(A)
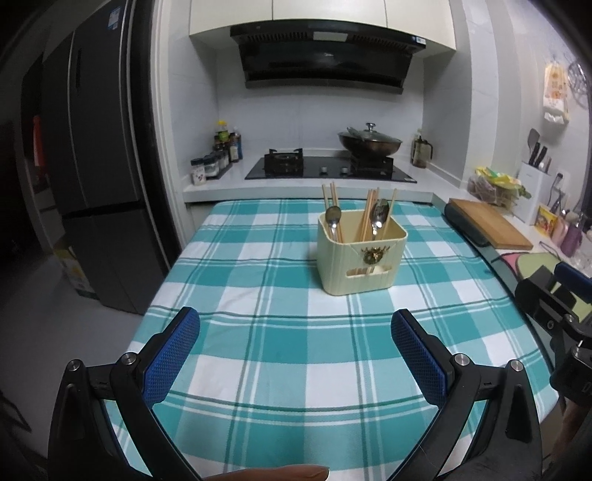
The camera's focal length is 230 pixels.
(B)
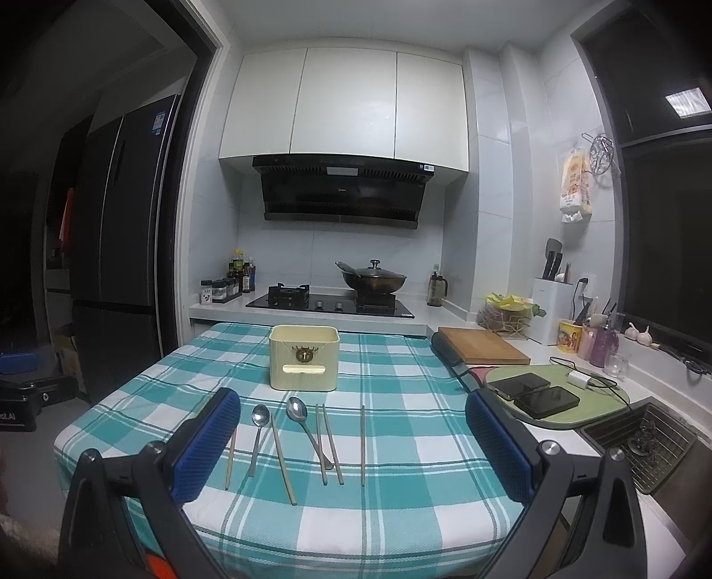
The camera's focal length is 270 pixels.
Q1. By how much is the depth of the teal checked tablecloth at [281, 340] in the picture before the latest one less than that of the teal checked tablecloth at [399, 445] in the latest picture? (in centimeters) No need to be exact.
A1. 8 centimetres

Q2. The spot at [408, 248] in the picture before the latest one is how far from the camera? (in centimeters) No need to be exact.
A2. 58 centimetres

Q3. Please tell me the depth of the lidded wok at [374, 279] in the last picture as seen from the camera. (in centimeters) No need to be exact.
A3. 124 centimetres

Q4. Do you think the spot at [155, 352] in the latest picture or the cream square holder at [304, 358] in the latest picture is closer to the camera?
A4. the cream square holder at [304, 358] in the latest picture

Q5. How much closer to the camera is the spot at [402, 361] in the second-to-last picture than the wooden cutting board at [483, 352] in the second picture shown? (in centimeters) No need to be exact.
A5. 40 centimetres

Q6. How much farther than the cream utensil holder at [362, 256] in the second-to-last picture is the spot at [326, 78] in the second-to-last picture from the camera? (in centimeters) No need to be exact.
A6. 58 centimetres

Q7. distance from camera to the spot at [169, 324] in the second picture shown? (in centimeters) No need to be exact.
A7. 101 centimetres

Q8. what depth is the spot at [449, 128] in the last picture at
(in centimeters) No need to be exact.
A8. 111 centimetres

